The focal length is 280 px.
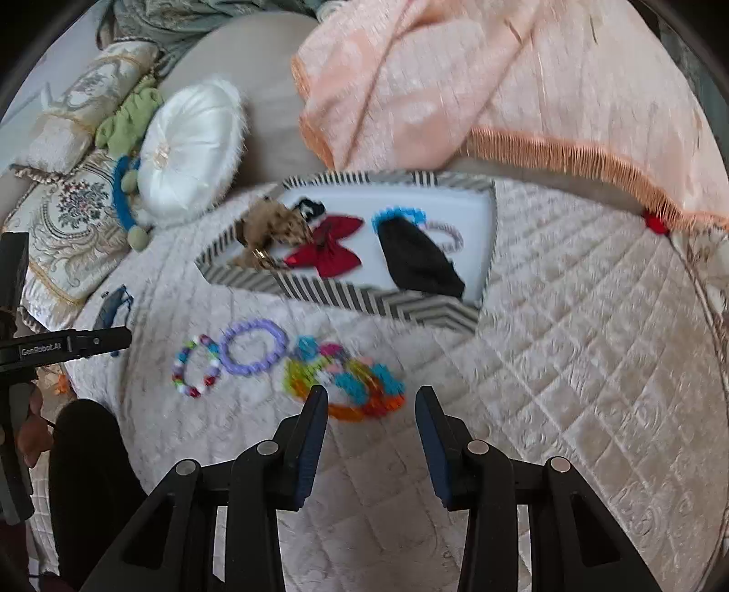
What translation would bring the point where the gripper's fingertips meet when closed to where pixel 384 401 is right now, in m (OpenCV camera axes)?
(0.010, 0.014, 0.048)

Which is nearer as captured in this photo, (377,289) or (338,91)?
(377,289)

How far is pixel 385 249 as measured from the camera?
0.247 m

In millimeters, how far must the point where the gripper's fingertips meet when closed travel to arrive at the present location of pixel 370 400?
54

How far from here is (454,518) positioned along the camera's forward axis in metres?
0.128

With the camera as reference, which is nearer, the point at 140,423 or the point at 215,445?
the point at 215,445

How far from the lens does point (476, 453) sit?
0.071 metres

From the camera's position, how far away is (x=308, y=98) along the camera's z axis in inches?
15.10

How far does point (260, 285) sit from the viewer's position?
0.900 feet

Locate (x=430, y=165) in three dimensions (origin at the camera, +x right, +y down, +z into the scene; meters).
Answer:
(0.106, -0.264, 0.409)

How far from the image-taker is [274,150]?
1.766 feet

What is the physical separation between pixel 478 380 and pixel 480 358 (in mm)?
19

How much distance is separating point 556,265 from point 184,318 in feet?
1.402

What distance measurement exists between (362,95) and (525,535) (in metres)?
0.574

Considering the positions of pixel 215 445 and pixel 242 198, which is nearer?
pixel 215 445

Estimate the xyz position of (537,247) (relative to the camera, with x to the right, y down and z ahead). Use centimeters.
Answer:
(19.0, -8.5, 26.4)

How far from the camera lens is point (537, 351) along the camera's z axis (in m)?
0.189

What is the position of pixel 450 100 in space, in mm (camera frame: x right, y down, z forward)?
(125, -332, 306)

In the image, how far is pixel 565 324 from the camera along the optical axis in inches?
7.82

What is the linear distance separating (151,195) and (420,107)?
621 mm

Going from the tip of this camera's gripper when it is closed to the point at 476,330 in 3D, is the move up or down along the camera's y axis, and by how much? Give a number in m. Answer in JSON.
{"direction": "up", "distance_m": 0.031}

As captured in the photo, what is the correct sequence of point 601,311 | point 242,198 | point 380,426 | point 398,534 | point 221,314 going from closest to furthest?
1. point 398,534
2. point 380,426
3. point 601,311
4. point 221,314
5. point 242,198

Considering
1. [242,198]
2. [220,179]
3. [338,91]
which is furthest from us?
[242,198]

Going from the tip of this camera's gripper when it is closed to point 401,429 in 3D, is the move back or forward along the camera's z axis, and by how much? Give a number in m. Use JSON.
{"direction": "forward", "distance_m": 0.043}

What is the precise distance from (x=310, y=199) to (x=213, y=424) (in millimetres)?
333

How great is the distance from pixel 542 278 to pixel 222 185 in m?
0.583

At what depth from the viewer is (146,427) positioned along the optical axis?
202mm
